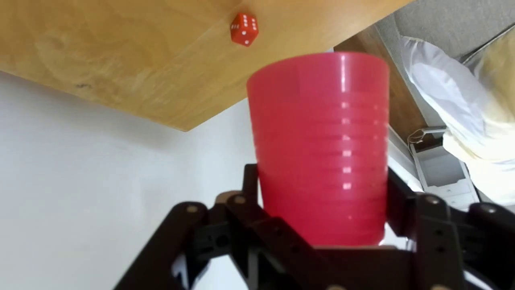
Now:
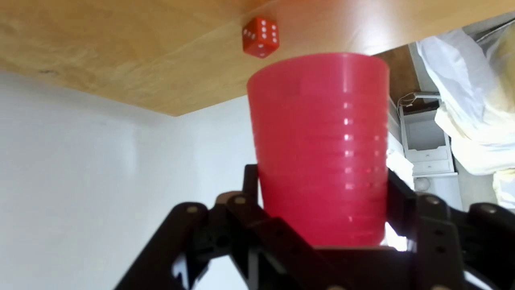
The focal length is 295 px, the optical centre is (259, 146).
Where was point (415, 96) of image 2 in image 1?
[423, 131]
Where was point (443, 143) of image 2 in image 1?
[462, 176]
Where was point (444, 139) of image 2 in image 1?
[462, 171]
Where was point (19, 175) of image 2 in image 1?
[53, 187]
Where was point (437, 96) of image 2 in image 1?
[445, 129]
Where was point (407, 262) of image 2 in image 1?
on the gripper
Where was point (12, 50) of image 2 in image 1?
[58, 65]
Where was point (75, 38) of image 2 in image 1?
[105, 47]
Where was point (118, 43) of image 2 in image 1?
[137, 49]
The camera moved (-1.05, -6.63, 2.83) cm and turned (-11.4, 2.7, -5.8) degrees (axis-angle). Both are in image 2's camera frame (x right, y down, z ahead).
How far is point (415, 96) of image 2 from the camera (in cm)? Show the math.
In image 1: (423, 131)
Lens distortion: small
Corrected for the turn = (423, 131) rotated by (11.4, -2.7, 5.8) degrees = (413, 88)
Parallax in y = 88 - 96 = -8 px, too small to triangulate
Depth ~ 258.6 cm
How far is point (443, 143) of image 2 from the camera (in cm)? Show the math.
In image 1: (462, 176)
Lens distortion: small
Corrected for the turn = (462, 176) rotated by (11.4, -2.7, 5.8) degrees = (440, 136)
Parallax in y = 136 - 143 = -7 px, too small to triangulate
Depth ~ 276.1 cm
